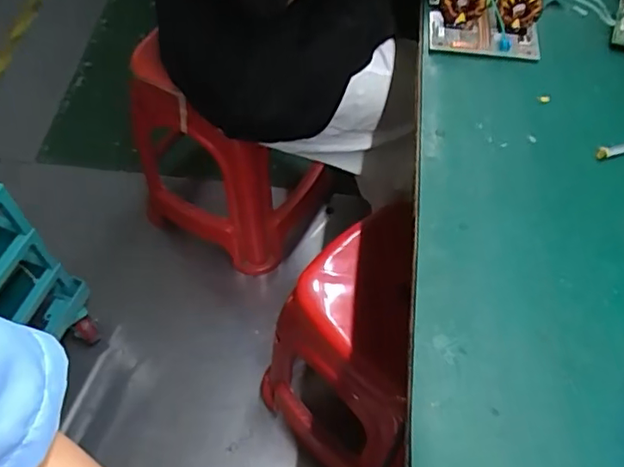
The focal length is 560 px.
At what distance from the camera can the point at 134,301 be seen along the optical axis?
4.799 feet

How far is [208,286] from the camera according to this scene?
4.646 feet

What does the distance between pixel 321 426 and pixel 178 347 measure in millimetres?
408

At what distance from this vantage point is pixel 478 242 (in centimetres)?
52.8

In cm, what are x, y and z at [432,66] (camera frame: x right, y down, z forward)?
(14.0, -19.2, 66.5)

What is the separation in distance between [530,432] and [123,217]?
47.80 inches

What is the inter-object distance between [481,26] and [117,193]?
1.024 m

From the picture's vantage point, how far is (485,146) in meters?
0.593

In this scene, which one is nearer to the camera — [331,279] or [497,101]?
[497,101]

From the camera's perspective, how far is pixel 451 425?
43.0 centimetres

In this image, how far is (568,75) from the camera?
0.647m

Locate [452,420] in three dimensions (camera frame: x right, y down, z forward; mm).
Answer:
(113, 151, 432)

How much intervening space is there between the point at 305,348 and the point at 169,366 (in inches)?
19.84

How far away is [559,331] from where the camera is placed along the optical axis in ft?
1.568

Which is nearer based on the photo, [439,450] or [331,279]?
[439,450]

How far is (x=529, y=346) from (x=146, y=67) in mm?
817

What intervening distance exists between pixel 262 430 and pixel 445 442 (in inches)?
30.35

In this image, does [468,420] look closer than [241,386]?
Yes

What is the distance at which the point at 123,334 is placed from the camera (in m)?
1.269

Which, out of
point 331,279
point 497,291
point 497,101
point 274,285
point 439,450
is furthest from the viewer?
point 274,285

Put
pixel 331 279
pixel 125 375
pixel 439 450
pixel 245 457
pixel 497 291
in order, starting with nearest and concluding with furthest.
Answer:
1. pixel 439 450
2. pixel 497 291
3. pixel 331 279
4. pixel 245 457
5. pixel 125 375

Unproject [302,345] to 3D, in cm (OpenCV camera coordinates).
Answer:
(-1.5, 17.3, 84.7)

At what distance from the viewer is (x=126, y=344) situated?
125.9 cm
